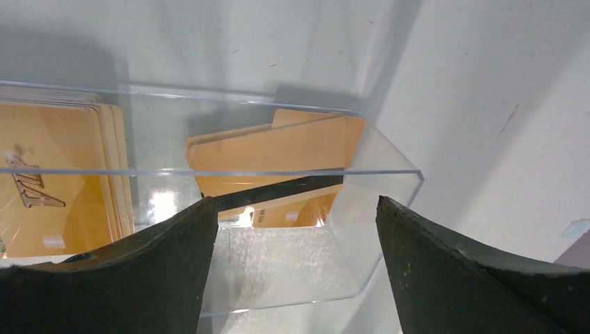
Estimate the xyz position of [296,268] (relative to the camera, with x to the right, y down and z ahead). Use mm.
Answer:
(-1, 85, 256)

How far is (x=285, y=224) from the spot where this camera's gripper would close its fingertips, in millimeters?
63

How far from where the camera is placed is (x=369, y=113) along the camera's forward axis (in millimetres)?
180

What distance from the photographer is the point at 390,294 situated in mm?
333

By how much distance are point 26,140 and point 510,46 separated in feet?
0.830

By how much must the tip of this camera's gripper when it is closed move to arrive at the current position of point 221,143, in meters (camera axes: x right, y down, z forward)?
(-0.040, -0.030, 0.009)

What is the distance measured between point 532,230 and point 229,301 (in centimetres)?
33.1

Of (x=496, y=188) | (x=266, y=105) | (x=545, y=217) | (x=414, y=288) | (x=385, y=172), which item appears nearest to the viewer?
(x=414, y=288)

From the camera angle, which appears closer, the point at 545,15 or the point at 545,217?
the point at 545,15

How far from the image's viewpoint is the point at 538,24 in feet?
0.570

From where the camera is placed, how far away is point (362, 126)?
0.183 m

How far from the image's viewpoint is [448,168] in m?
0.229

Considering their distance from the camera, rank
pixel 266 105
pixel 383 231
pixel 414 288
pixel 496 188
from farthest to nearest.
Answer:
1. pixel 496 188
2. pixel 266 105
3. pixel 383 231
4. pixel 414 288

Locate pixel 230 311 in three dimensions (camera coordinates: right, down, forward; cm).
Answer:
(-6.1, 13.0, 27.0)

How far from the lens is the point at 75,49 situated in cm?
12.3

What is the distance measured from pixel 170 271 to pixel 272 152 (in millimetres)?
88

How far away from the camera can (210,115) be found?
0.508ft

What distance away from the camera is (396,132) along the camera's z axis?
0.195 metres

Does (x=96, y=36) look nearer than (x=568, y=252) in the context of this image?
Yes

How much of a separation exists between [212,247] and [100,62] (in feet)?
0.313

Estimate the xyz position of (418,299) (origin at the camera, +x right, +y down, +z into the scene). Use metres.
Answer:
(0.040, 0.044, 0.099)

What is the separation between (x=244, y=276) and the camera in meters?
0.244

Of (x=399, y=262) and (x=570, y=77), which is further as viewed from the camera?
(x=570, y=77)

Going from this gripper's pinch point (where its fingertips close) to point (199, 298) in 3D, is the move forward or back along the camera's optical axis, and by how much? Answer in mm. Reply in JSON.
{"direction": "back", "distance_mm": 28}

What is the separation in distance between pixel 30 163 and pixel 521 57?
0.269 m

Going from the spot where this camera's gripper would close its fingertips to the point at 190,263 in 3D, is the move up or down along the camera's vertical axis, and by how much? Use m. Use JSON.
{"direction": "down", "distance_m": 0.019}

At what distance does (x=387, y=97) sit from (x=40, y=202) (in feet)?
0.608
